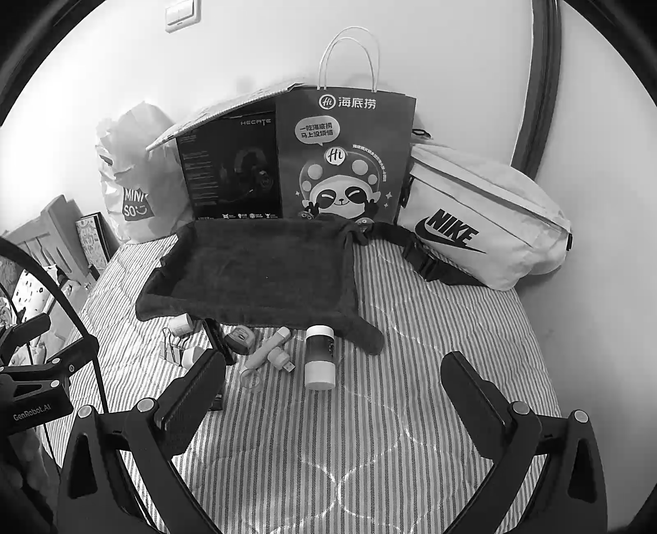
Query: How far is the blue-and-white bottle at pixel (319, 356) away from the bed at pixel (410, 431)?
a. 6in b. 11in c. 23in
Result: a.
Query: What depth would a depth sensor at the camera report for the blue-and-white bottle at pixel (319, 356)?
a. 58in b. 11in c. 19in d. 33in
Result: b.
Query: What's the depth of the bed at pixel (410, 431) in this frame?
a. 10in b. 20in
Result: a.
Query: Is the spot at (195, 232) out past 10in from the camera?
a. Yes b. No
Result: a.
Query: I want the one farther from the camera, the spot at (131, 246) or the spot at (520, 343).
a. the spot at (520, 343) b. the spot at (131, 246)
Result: b.
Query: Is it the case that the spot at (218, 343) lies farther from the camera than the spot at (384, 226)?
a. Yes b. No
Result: b.
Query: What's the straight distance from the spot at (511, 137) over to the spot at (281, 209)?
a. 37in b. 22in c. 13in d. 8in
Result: b.
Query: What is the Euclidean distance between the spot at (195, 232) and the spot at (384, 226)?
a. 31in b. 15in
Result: b.
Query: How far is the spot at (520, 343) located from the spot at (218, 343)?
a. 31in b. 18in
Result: b.
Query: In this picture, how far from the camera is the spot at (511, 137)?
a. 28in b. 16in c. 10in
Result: b.
